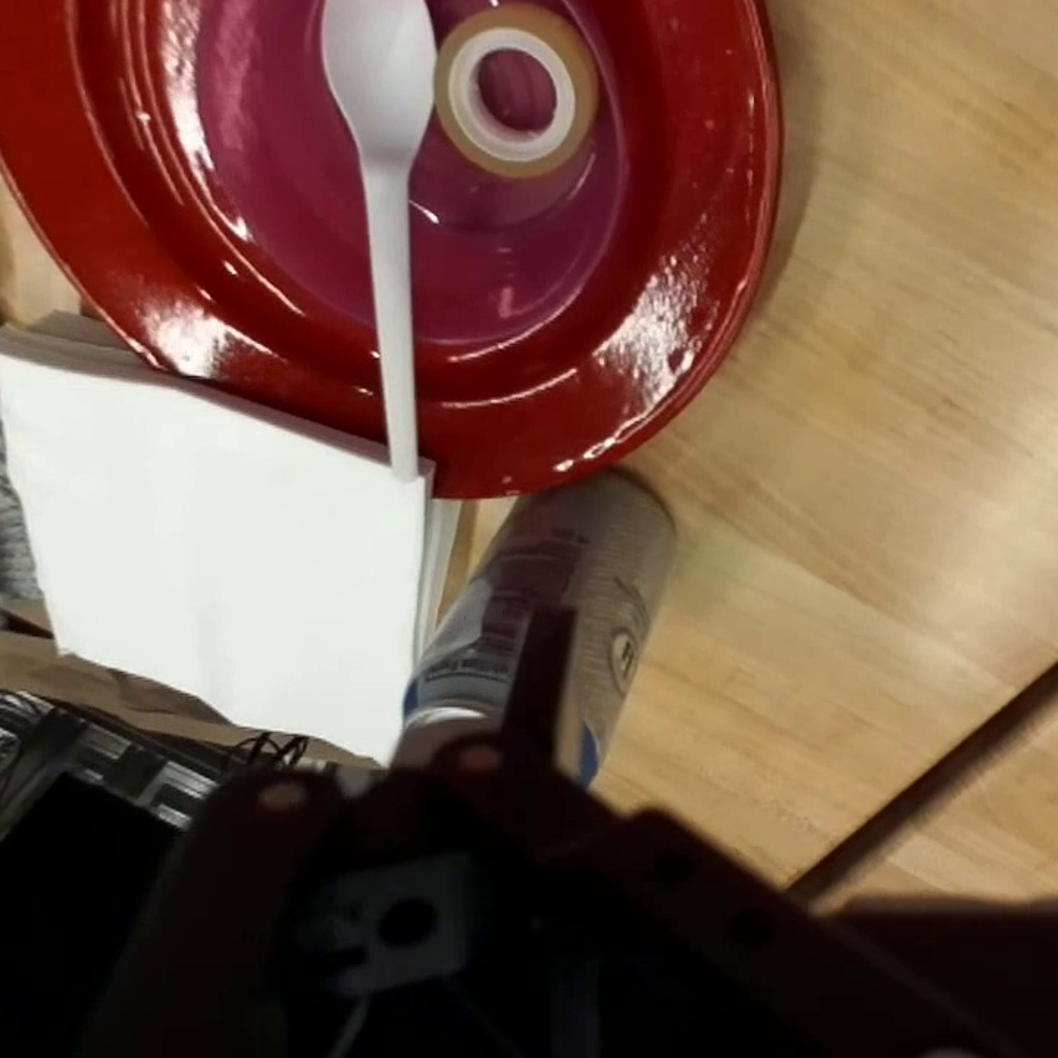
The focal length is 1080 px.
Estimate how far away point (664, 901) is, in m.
0.09
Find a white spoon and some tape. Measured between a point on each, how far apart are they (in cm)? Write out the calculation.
White spoon: pixel (390, 219), depth: about 30.9 cm
Tape: pixel (572, 93), depth: about 30.0 cm
Difference in the image plane: about 6.2 cm
Depth difference = 30.9 - 30.0 = 0.9 cm
Straight-line distance = sqrt(difference in the image plane^2 + depth difference^2) = sqrt(6.2^2 + 0.9^2) = 6.3 cm
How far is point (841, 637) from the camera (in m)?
0.42
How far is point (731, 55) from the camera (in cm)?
27.8
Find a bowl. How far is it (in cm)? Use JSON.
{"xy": [262, 178], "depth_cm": 35.2}
